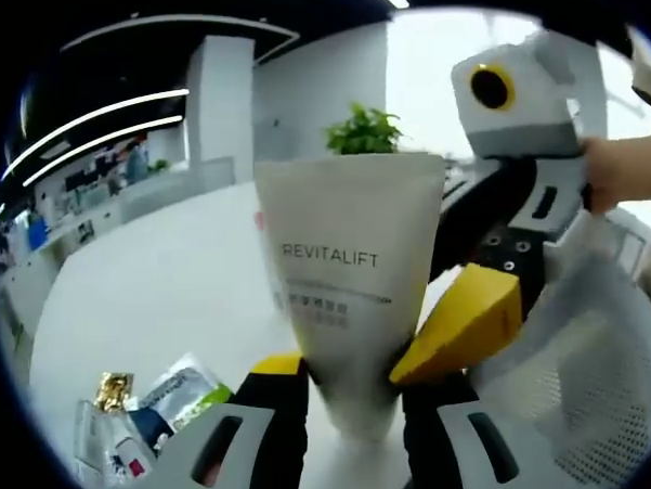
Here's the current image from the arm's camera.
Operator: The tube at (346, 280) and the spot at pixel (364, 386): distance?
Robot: 2.1 inches
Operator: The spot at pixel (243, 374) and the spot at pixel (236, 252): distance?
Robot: 11.2 inches
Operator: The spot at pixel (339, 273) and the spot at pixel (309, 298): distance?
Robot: 0.6 inches
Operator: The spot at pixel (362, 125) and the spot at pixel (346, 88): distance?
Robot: 68.9 inches
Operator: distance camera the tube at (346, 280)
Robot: 2.5 inches
